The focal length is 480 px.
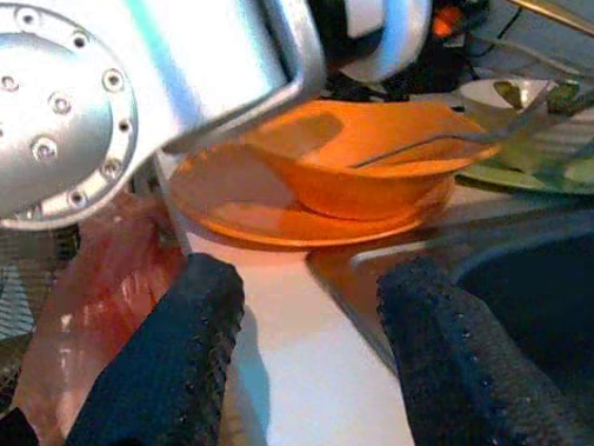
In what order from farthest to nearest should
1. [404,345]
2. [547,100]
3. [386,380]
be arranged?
[547,100]
[386,380]
[404,345]

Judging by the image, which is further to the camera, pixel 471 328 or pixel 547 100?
pixel 547 100

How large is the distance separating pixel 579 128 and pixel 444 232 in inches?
5.84

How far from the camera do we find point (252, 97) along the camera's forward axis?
5.61 inches

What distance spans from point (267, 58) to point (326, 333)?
0.148 metres

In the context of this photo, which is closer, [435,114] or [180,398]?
[180,398]

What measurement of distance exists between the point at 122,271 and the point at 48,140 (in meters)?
0.394

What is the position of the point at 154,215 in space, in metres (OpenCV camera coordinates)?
(-0.167, -0.008, 0.548)

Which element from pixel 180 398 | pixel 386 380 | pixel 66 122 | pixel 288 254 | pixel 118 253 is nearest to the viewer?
pixel 180 398

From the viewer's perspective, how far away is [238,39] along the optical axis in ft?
0.450

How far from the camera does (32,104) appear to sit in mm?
125

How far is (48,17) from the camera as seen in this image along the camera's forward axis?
128mm

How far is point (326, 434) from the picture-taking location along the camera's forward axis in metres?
0.186

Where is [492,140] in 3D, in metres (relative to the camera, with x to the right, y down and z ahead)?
(0.134, -0.057, 0.332)

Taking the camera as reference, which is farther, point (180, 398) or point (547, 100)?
point (547, 100)

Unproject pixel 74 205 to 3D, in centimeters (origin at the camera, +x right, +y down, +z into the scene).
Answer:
(-6.5, -0.5, 13.6)

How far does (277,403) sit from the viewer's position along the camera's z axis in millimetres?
201

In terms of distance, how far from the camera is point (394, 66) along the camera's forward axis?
0.151 m

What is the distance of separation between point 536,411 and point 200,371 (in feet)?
0.150

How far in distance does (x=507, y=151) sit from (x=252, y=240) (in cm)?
26.5

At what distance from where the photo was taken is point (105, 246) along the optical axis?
1.664 feet

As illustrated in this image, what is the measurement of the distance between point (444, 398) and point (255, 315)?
190mm

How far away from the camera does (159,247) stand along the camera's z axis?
1.722 ft
